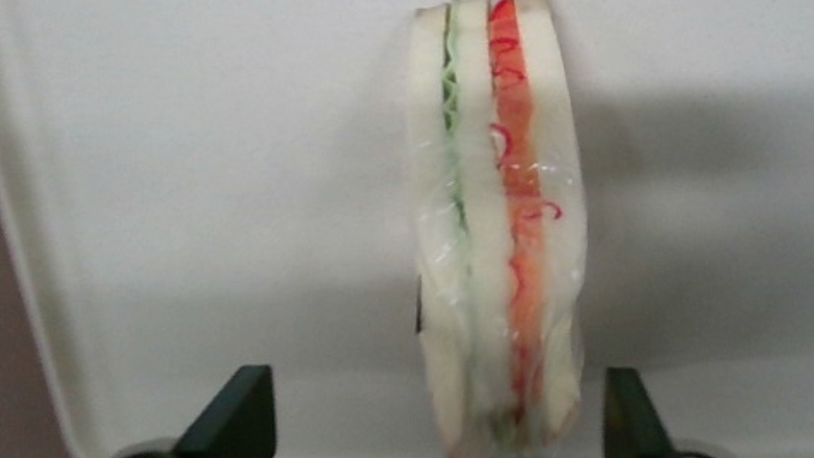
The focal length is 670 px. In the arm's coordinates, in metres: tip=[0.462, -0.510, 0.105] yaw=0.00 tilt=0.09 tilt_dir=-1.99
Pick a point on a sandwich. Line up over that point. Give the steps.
Sandwich: pixel (501, 247)
Spot straight below the gripper: (446, 369)
Error right in the picture ≈ 0.014 m
Error up in the picture ≈ 0.027 m
Picture right, in the arm's axes = (cos(yaw), sin(yaw)) = (cos(0.00), sin(0.00)) = (1.000, 0.000)
Picture up, in the arm's axes = (-sin(yaw), cos(yaw)) = (0.000, 1.000)
Move = error right × picture right + error up × picture up = 0.014 × (1.000, 0.000) + 0.027 × (0.000, 1.000) = (0.014, 0.027) m
Goal = tip + move = (0.462, -0.510) + (0.014, 0.027) = (0.476, -0.483) m
Distance to move = √(0.014² + 0.027²) = 0.030 m
Lined up to begin with (within 0.02 m)? 0.030 ≥ 0.02, so no
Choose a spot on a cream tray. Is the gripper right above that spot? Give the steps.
Cream tray: pixel (197, 96)
Spot straight below the gripper: (446, 369)
Error right in the picture ≈ -0.100 m
Error up in the picture ≈ 0.059 m
Picture right, in the arm's axes = (cos(yaw), sin(yaw)) = (cos(0.00), sin(0.00)) = (1.000, 0.000)
Picture up, in the arm's axes = (-sin(yaw), cos(yaw)) = (0.000, 1.000)
Move = error right × picture right + error up × picture up = -0.100 × (1.000, 0.000) + 0.059 × (0.000, 1.000) = (-0.100, 0.059) m
Goal = tip + move = (0.462, -0.510) + (-0.100, 0.059) = (0.362, -0.451) m
Distance to move = √((-0.100)² + 0.059²) = 0.116 m
Lined up (within 0.02 m)? 0.116 ≥ 0.02, so no
